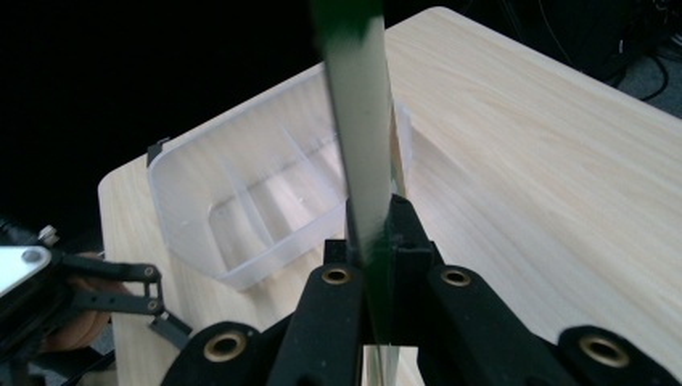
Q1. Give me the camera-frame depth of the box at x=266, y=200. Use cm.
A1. roughly 41.0 centimeters

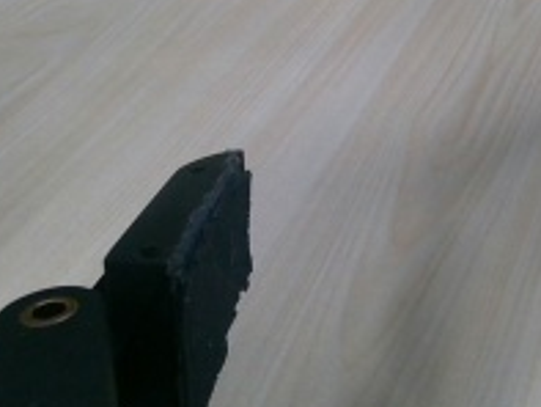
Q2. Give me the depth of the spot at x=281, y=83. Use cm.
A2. roughly 24.1 centimeters

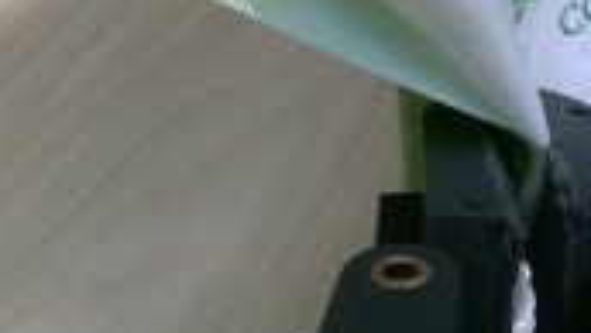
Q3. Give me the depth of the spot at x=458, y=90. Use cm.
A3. roughly 9.0 centimeters

